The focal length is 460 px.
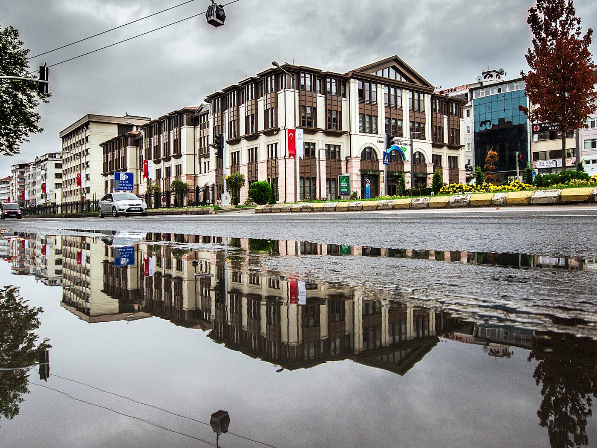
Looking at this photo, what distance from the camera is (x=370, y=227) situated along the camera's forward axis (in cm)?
1162

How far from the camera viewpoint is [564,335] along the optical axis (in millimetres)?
1962

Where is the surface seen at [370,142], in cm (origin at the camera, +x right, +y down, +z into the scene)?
(877, -991, 5475)

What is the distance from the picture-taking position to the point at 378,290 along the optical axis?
327 cm

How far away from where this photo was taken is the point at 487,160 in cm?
7460

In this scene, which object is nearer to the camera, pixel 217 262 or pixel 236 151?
pixel 217 262

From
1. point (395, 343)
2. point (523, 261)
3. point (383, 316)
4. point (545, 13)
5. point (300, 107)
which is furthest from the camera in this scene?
point (300, 107)

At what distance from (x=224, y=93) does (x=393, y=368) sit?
199 ft

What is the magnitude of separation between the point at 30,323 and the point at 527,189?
18323 millimetres

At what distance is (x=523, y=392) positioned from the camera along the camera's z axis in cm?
143

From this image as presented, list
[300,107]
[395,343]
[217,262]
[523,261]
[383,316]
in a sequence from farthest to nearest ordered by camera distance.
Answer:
[300,107], [217,262], [523,261], [383,316], [395,343]

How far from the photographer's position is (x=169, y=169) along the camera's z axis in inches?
2888

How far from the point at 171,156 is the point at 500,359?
242 ft

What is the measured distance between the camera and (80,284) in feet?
14.4

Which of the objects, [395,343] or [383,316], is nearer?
[395,343]

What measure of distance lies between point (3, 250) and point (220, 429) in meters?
8.69

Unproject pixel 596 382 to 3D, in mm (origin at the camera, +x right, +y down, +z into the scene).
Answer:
(961, 510, 1450)

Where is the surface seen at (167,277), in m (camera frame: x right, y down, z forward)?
(-1.19, 0.48, 4.44)

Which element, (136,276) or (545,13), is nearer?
(136,276)

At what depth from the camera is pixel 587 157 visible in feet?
214

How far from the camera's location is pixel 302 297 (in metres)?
3.16

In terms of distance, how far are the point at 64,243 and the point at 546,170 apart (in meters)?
75.8

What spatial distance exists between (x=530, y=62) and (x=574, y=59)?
2061 mm
